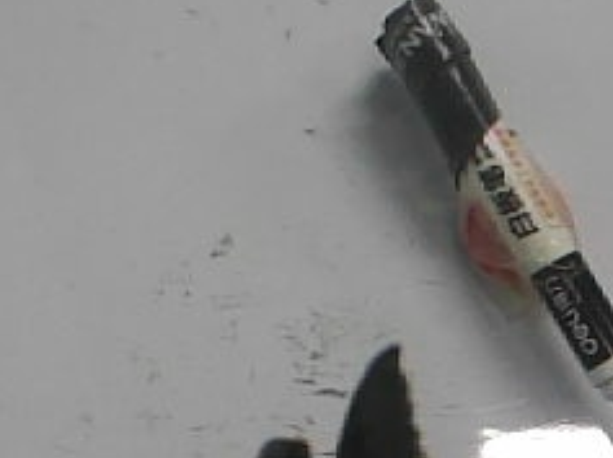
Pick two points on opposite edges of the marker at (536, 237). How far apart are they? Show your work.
Actual size ≈ 2.8 cm
Edge pixels: (483, 271), (571, 216)
Size in pixels = sqrt((571 - 483)^2 + (271 - 216)^2) = 104 px
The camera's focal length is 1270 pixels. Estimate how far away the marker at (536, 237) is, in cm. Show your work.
Depth = focal length * actual size / size in pixels = 1270 * 2.8 / 104 = 34.2 cm
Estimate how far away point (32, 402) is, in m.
0.34
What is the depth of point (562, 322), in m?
0.32
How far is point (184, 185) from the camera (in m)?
0.35
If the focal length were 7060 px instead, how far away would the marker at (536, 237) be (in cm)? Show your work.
Depth = focal length * actual size / size in pixels = 7060 * 2.8 / 104 = 190.1 cm
